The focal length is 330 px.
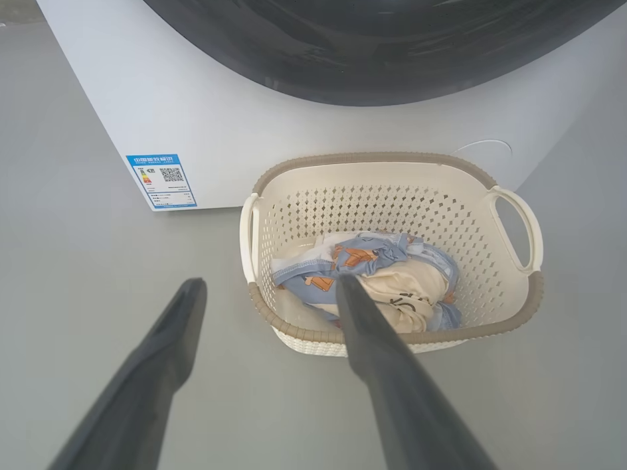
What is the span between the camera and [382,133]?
401 mm

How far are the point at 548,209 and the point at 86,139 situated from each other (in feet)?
2.639

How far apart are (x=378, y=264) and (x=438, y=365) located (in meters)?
0.152

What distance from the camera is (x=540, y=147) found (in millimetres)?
458

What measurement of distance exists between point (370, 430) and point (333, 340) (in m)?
0.157

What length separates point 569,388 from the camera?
0.409 meters

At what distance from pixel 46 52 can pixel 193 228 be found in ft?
2.285

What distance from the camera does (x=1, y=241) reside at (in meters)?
0.450

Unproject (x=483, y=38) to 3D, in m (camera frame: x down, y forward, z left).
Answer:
(-0.164, 0.284, -0.141)

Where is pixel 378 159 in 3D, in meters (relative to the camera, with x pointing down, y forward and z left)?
(-0.091, 0.408, -0.078)

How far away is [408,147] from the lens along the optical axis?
42.7 cm

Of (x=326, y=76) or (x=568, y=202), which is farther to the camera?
(x=568, y=202)

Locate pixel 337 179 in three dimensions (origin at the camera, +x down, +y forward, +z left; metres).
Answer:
(-0.069, 0.420, -0.029)

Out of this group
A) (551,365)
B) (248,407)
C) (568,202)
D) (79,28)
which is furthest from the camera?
(568,202)

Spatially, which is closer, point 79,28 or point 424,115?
point 79,28

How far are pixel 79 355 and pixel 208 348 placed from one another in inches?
6.25

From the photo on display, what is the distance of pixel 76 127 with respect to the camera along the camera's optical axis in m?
0.589

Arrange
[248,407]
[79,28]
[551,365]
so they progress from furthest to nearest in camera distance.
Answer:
[551,365], [248,407], [79,28]

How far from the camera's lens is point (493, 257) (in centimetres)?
38.3

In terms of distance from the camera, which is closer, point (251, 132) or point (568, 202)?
point (251, 132)

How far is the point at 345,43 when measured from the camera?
0.277 m

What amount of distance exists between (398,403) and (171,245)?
0.459m

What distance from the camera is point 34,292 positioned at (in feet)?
1.358
